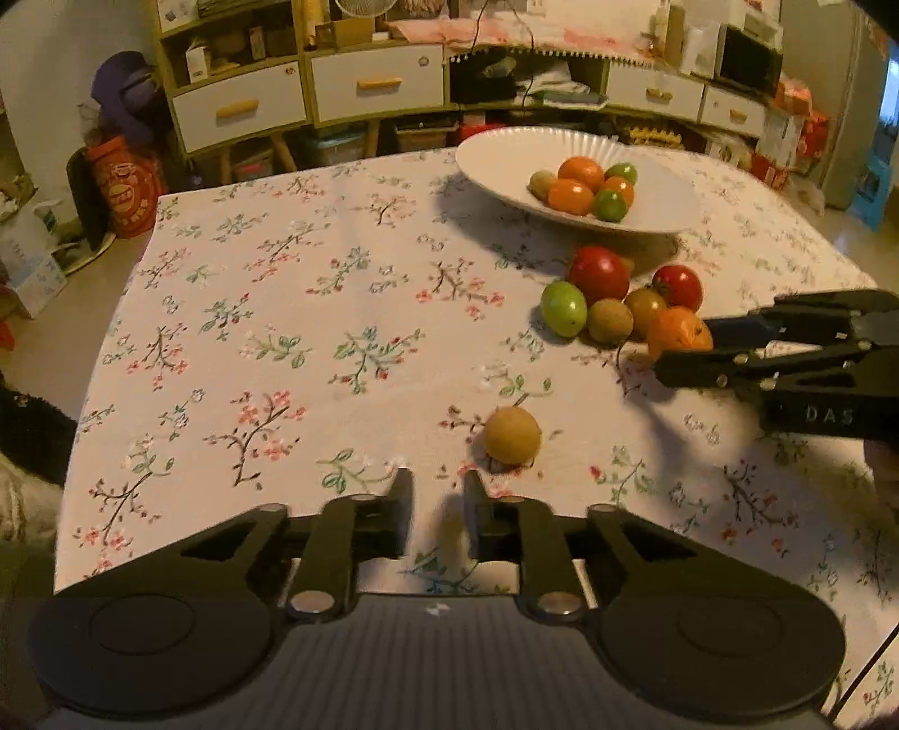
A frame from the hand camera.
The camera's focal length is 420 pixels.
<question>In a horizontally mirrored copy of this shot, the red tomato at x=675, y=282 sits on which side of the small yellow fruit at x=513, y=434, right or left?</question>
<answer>left</answer>
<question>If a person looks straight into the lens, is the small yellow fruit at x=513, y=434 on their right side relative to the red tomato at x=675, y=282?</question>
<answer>yes</answer>
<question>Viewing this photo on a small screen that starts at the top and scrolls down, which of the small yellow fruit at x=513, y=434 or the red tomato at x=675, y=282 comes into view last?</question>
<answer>the small yellow fruit</answer>
